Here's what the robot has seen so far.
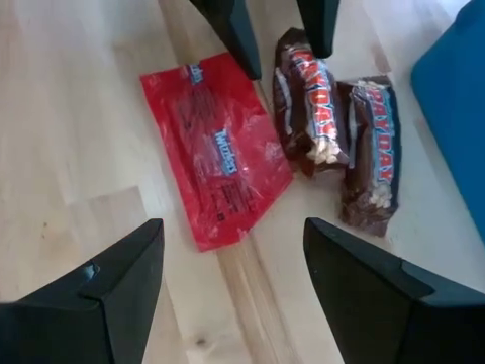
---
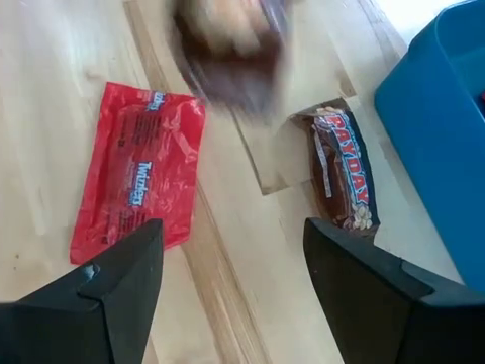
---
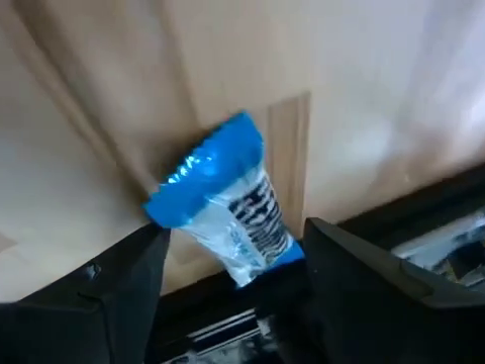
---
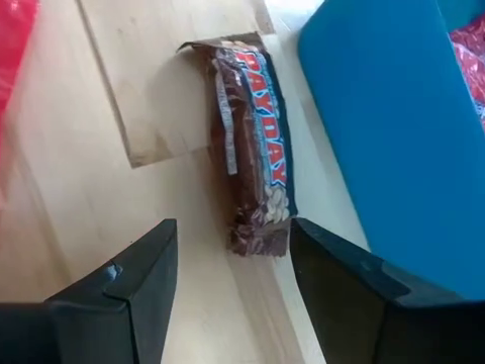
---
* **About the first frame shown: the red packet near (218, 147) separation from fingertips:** 8.7 cm.
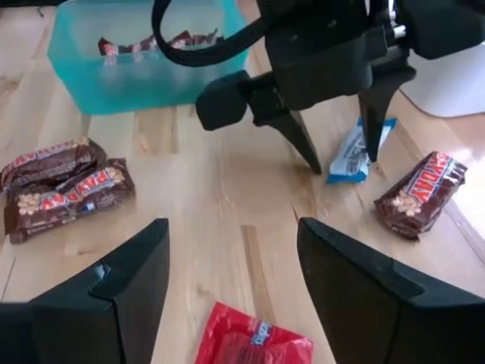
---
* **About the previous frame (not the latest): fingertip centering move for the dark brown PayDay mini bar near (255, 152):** 0.5 cm to the right / 2.2 cm up.
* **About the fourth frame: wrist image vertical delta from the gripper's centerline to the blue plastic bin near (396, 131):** 2.9 cm up.
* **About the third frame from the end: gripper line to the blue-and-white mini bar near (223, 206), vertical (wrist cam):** 1.8 cm up.
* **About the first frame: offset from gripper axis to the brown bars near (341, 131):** 6.0 cm to the right / 1.7 cm up.
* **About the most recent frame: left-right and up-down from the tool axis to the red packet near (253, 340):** 1.4 cm to the right / 10.2 cm down.
